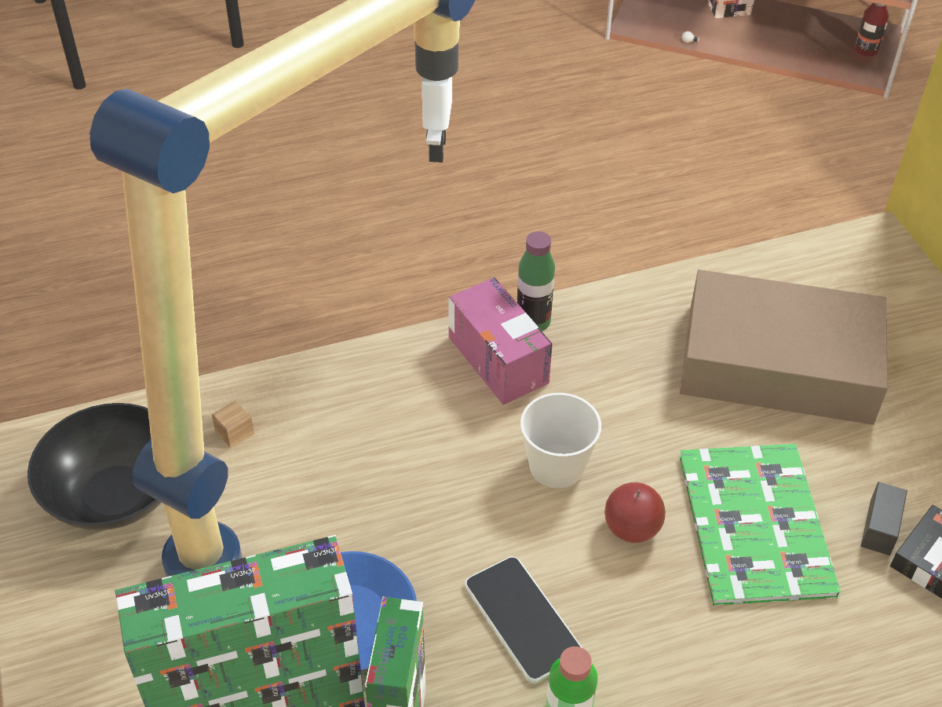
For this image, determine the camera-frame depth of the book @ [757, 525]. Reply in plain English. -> 1.46 m.
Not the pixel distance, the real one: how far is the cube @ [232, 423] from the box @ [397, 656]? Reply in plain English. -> They're about 0.45 m apart.
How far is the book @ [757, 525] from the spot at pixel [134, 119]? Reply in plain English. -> Around 0.82 m.
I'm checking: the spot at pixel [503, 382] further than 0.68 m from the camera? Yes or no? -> yes
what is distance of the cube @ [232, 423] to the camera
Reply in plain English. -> Its depth is about 1.52 m.
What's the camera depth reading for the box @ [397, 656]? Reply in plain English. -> Depth: 1.16 m.
